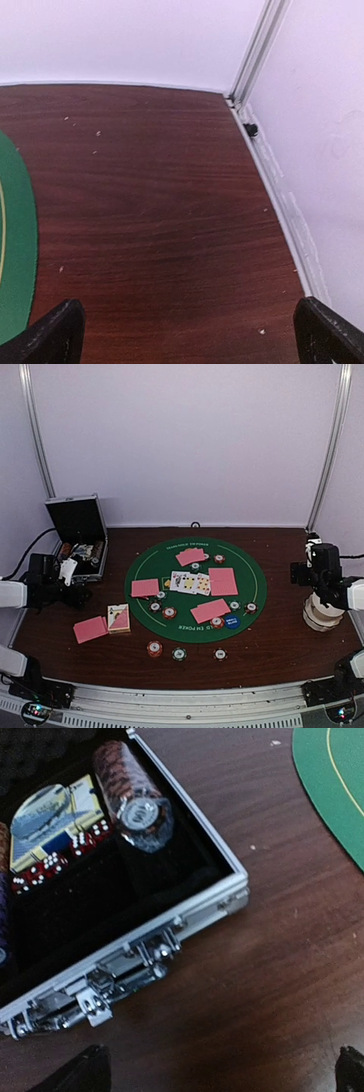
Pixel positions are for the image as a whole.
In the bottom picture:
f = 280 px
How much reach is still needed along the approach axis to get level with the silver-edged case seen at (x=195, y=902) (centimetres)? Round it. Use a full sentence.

The axial distance from the jaws to the silver-edged case seen at (x=195, y=902) is 6 centimetres.

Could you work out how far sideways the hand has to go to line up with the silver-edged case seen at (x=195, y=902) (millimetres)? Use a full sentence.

The off-center distance of the silver-edged case seen at (x=195, y=902) from the gripper centerline is 13 millimetres left.

